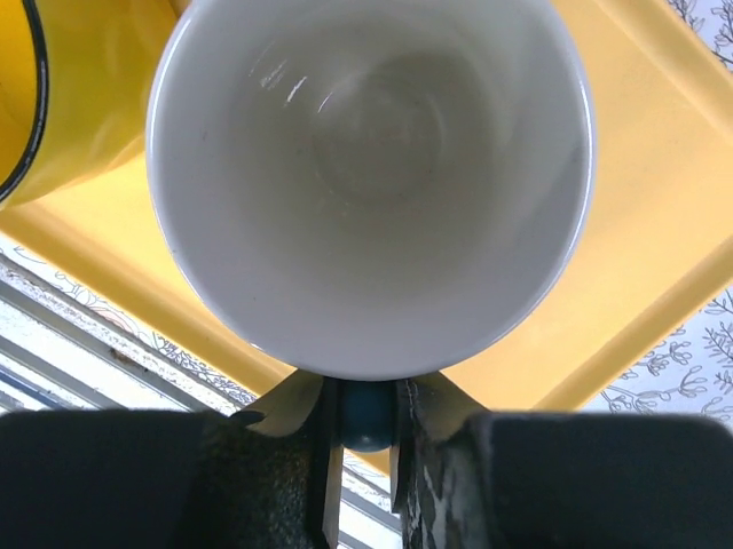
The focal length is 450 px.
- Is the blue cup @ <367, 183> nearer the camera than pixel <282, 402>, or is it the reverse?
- pixel <282, 402>
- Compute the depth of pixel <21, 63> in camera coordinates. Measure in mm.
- 151 mm, roughly.
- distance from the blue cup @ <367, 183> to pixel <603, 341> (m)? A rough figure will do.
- ~0.13 m
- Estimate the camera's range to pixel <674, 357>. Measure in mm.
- 213 mm.
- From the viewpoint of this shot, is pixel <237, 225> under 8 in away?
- yes
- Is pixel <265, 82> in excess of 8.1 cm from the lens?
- yes
